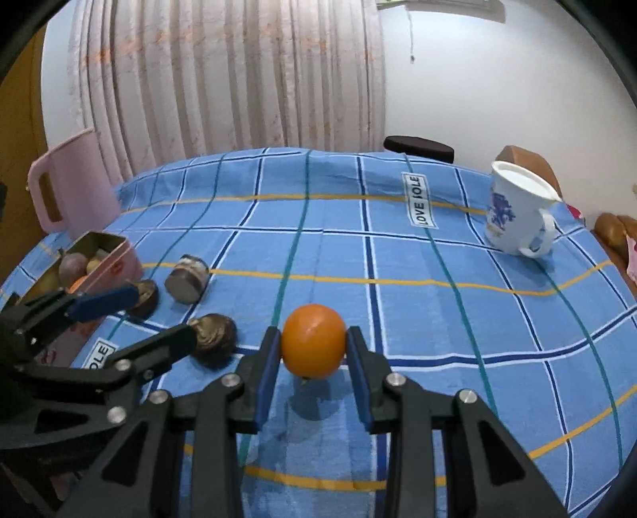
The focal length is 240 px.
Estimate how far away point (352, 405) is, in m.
0.128
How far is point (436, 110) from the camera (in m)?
1.727
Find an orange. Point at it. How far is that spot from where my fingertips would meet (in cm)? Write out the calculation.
Where the fingertips would meet: at (313, 340), depth ≈ 12.9 cm
Orange: at (313, 341), depth ≈ 10.9 cm
Forward = object depth − fingertip depth = 10.9 − 12.9 = -2.0 cm
Right of the fingertips ≈ 0.0 cm
Down from the fingertips ≈ -0.5 cm
Total distance = √(forward² + right² + down²) = √((-2.0)² + 0.0² + (-0.5)²) = 2.1 cm
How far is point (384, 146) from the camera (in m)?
1.767
